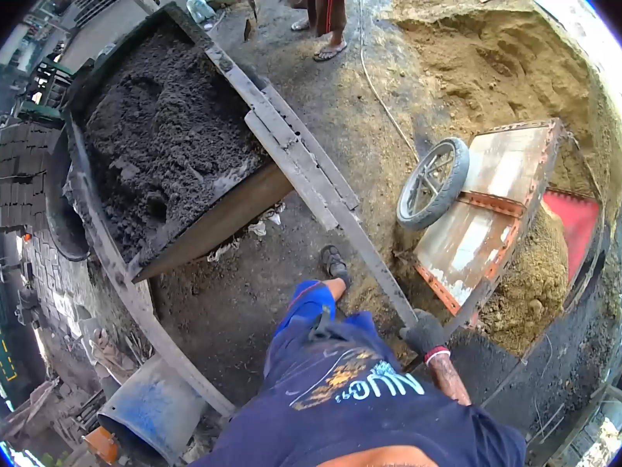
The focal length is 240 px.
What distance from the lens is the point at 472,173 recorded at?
0.836 m

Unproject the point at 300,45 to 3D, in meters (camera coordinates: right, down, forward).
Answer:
(-0.070, -1.284, 1.264)

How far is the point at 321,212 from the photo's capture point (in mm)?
457

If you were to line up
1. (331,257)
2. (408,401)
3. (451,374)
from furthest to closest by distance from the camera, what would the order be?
1. (331,257)
2. (451,374)
3. (408,401)

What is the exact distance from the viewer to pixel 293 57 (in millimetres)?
1281

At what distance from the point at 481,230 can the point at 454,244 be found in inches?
5.59

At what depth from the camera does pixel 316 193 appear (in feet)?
1.496

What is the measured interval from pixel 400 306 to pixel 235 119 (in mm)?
567

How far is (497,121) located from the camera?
3.614ft

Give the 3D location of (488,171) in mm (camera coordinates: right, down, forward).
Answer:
(693, -253, 725)

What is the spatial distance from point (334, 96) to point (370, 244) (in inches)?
47.28

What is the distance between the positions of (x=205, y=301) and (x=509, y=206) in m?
1.565

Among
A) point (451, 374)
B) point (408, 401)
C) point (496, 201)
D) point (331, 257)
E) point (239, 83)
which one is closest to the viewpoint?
point (408, 401)

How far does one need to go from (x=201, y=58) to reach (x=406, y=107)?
1283 millimetres

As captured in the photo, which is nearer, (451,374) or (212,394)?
(451,374)

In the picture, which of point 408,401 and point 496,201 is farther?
point 496,201

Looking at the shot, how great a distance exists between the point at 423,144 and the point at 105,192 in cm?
160.2

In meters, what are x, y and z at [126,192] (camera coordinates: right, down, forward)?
(-0.504, -0.122, 0.504)

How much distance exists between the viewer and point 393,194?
4.260 ft

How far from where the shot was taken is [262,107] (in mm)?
440

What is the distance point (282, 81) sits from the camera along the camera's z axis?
1.299 meters

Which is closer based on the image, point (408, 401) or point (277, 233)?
point (408, 401)

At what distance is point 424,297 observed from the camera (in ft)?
4.305
